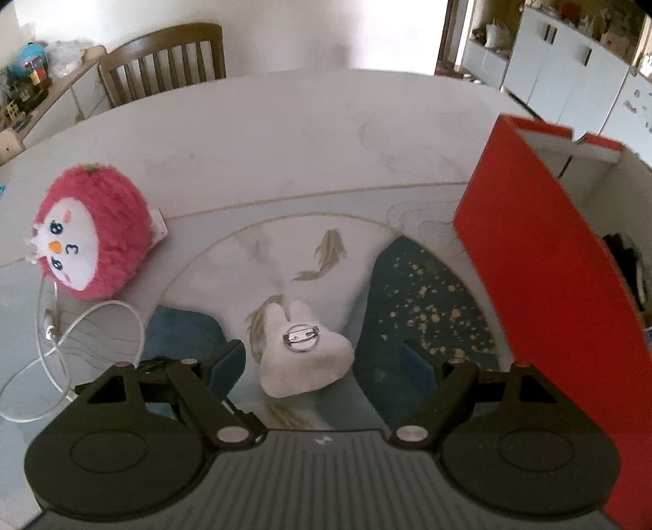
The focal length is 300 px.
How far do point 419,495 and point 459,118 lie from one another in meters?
0.419

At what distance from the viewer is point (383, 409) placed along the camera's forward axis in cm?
16.4

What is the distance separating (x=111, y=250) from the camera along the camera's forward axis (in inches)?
6.46

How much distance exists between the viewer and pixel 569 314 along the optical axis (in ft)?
0.398

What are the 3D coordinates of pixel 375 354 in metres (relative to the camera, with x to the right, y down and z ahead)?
(0.032, 0.051, 0.182)

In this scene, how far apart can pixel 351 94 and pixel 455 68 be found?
2791 mm

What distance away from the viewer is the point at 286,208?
0.801 feet

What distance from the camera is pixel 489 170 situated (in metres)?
0.174

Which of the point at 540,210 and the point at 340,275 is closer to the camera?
the point at 540,210

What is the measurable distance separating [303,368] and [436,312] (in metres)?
0.100

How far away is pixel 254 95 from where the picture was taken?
35.6cm

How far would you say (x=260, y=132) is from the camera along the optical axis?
0.999 feet

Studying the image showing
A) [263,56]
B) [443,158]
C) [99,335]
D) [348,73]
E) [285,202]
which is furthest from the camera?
[263,56]

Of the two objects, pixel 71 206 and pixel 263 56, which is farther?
pixel 263 56

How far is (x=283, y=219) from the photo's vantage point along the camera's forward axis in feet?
0.780

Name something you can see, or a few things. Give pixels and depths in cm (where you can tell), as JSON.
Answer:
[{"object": "red cardboard box", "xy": [550, 269], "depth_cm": 13.4}, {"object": "wooden chair", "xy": [163, 61], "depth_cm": 74.7}, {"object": "white cable", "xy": [61, 347]}, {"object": "pink fluffy plush toy", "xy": [92, 235], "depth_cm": 15.4}, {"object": "small white plush brooch", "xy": [304, 359], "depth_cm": 15.5}]

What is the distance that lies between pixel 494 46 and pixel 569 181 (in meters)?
2.719

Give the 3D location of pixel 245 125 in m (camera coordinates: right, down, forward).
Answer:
(-0.089, -0.167, 0.313)
